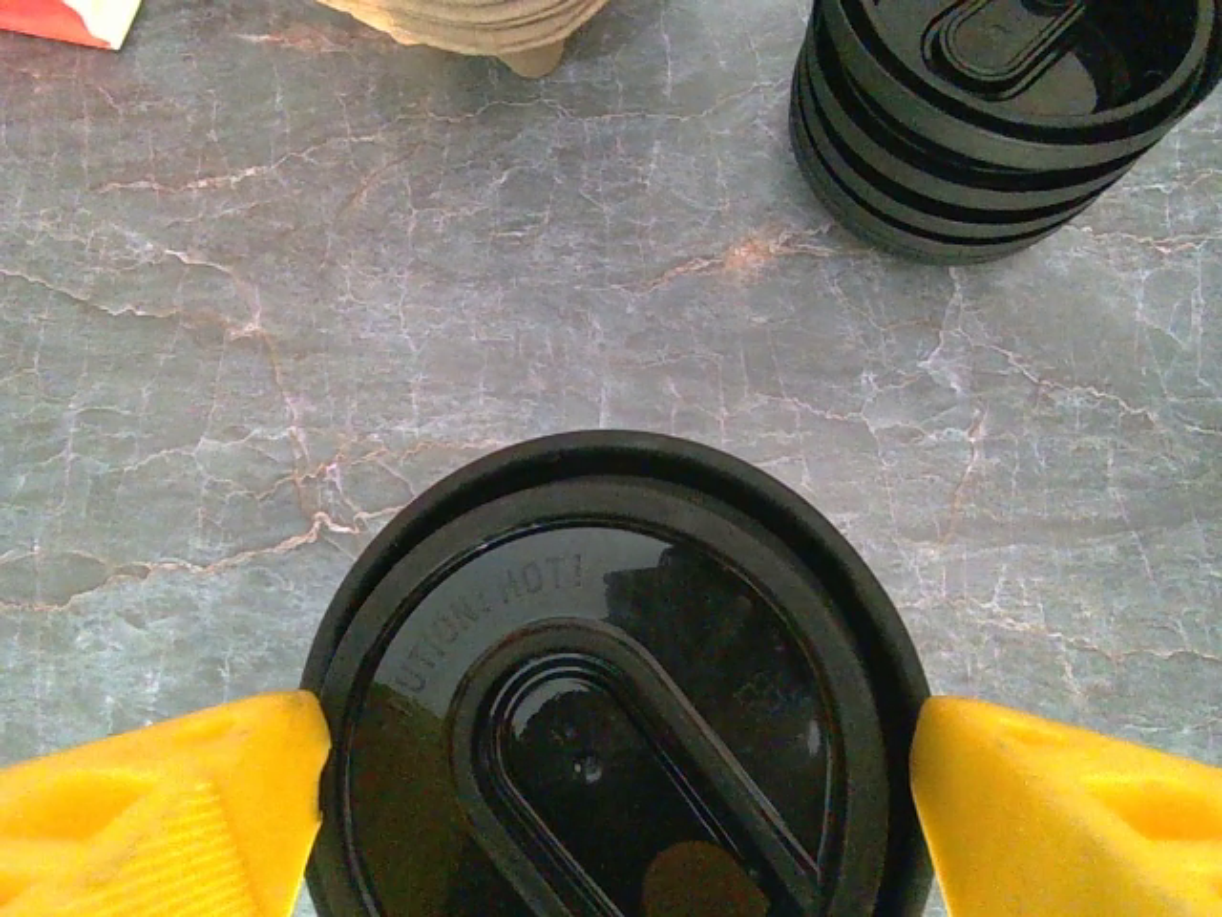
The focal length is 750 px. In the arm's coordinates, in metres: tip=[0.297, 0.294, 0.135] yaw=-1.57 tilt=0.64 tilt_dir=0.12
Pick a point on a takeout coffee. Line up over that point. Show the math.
Takeout coffee: at (611, 736)
Where the gripper would land: (621, 733)
Offset right in the image ~ -0.002 m
Offset up in the image ~ 0.000 m
Image right, in the arm's axes = (cos(yaw), sin(yaw)) = (cos(-1.57), sin(-1.57)) = (0.001, -1.000)
Image up, in the arm's axes = (-sin(yaw), cos(yaw)) = (1.000, 0.001)
Move = offset right * image right + offset up * image up = -0.002 * (0.001, -1.000) + 0.000 * (1.000, 0.001) = (0.000, 0.002) m
Goal = tip + move = (0.297, 0.294) + (0.000, 0.002) = (0.297, 0.296) m
Length of the move = sqrt(0.000**2 + 0.002**2) = 0.002 m
Already lined up (within 0.02 m)? 0.002 < 0.02, so yes
